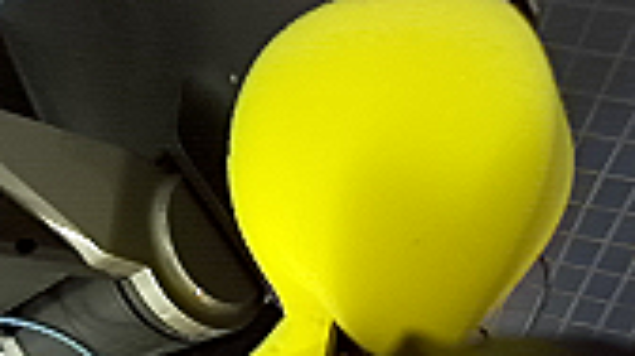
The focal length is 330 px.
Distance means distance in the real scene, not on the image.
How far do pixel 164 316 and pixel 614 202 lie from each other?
611mm

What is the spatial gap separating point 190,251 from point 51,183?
82 millimetres

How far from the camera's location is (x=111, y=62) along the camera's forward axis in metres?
0.30

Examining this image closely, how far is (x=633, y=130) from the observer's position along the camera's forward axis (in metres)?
0.45

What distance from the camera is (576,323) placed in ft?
1.85

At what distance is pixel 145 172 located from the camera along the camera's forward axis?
0.21 meters

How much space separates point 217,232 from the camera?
22.9 cm

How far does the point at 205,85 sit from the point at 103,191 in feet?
0.34

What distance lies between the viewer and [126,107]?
0.30 meters

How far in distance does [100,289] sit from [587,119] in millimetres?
589

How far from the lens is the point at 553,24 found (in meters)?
0.42

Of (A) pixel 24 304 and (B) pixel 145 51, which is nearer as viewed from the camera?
(A) pixel 24 304

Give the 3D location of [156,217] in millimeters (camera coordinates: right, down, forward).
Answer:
(-93, 22, 202)

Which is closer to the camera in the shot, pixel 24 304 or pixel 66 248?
pixel 66 248

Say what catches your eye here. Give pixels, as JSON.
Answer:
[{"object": "bright yellow soft foam sponge", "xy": [398, 172]}]

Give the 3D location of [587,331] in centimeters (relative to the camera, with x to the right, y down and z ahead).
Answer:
(48.2, 25.9, 56.5)

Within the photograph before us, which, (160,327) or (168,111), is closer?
(160,327)

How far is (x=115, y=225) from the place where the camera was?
0.597ft
